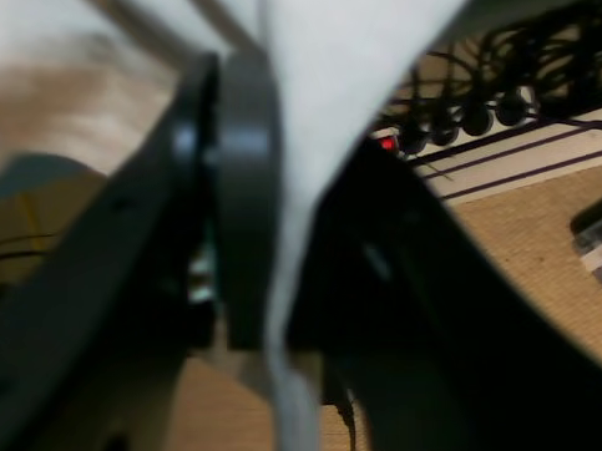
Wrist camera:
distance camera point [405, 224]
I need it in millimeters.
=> 82 millimeters.
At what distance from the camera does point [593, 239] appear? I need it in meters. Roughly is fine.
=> 0.81 meters.
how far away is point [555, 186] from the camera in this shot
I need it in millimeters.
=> 829 millimeters.
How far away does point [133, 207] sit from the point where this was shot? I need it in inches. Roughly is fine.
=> 3 inches.
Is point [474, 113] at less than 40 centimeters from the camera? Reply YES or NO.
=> NO.
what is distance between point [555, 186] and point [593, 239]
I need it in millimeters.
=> 74 millimeters.
